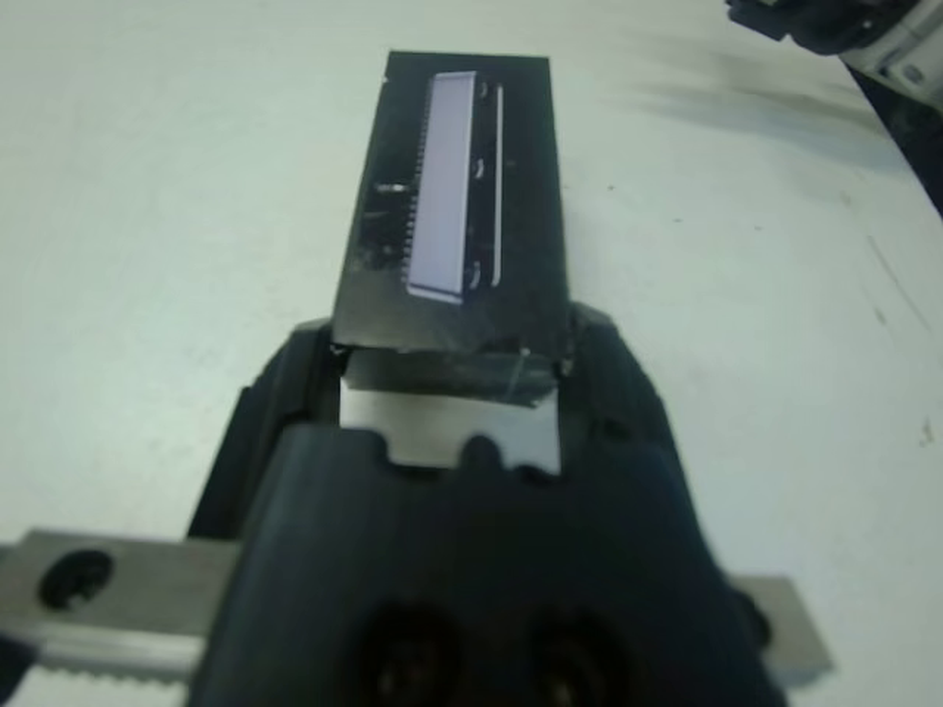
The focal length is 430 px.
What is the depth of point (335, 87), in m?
0.219
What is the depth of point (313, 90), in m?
0.216
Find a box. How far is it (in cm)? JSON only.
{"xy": [453, 302], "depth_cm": 9.7}
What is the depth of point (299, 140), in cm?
19.6
